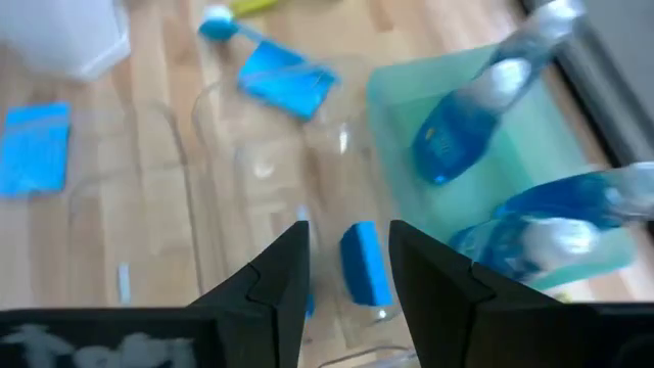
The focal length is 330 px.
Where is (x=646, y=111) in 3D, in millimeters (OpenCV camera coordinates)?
(401, -87, 411)

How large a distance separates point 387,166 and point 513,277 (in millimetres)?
182

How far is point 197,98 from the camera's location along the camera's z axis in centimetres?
41.0

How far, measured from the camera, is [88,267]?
13.52 inches

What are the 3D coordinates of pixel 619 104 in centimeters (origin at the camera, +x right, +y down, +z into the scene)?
(37.0, -9.7, 41.2)

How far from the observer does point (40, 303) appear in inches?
13.03

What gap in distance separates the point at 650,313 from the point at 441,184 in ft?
1.189

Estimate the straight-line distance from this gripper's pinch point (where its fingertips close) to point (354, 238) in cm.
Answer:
16.6

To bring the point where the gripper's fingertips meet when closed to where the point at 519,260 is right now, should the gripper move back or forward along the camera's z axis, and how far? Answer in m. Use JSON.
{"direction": "forward", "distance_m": 0.122}

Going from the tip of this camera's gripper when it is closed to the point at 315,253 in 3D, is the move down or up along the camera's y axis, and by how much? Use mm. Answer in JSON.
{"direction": "down", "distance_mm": 57}

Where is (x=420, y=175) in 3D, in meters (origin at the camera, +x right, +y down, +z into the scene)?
(0.111, -0.008, 0.387)

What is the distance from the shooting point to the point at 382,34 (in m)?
0.450

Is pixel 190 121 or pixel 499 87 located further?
pixel 190 121

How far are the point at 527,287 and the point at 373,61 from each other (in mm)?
412

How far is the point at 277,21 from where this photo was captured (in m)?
0.450

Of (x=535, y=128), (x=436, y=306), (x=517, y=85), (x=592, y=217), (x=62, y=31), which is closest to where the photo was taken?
(x=436, y=306)

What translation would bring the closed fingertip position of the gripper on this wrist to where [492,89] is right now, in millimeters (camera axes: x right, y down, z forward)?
(113, -87, 135)

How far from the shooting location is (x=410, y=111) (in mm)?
413

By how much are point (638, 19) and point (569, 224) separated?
45.0 cm

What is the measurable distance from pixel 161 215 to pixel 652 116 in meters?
0.599

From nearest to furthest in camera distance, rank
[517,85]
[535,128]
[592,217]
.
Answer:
[517,85], [592,217], [535,128]

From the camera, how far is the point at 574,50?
438 millimetres

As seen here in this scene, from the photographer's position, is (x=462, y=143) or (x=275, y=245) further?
(x=462, y=143)

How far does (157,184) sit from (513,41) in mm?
388

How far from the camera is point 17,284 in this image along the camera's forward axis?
336 mm

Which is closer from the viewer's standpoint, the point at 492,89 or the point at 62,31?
the point at 492,89

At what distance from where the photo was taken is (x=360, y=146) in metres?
0.396
